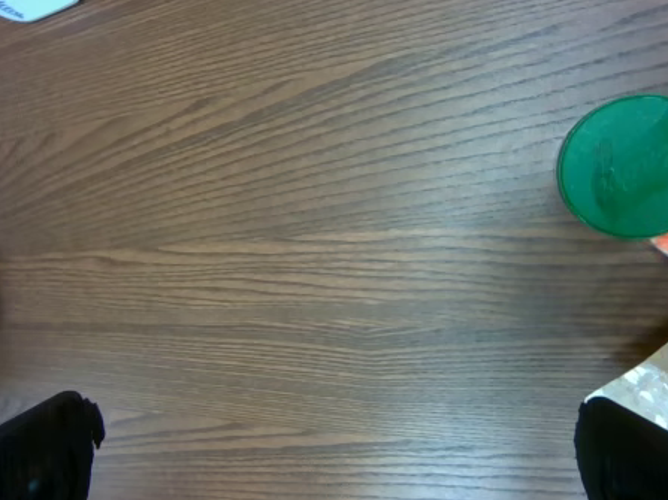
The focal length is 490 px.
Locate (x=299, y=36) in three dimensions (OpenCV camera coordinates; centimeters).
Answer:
(-2.5, -15.9, 35.7)

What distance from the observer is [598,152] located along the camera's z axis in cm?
21.9

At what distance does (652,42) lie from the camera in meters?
0.27

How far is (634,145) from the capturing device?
0.699 ft

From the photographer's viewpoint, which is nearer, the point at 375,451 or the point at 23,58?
the point at 375,451

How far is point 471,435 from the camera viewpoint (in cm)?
35.2

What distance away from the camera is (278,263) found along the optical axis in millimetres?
394

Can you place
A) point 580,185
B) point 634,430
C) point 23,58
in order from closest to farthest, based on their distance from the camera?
1. point 634,430
2. point 580,185
3. point 23,58

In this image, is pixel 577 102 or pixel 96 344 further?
pixel 96 344

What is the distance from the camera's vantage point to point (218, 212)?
41.0 cm

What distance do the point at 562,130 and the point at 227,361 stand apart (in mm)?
322

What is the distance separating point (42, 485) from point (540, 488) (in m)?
0.35

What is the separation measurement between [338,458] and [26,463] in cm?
35.9

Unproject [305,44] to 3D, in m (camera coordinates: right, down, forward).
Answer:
(-0.021, -0.153, 0.357)

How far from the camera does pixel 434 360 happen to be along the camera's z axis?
13.93 inches

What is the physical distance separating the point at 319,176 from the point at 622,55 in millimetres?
211

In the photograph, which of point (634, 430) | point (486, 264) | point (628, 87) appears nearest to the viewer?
point (634, 430)

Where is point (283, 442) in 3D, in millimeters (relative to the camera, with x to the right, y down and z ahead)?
(-44, 166, 421)

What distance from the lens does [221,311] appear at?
42.5cm

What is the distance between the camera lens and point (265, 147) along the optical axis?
38.3 cm

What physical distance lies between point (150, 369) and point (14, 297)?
19.5cm

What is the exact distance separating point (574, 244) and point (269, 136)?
23.3 cm

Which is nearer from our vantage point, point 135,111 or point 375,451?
point 375,451
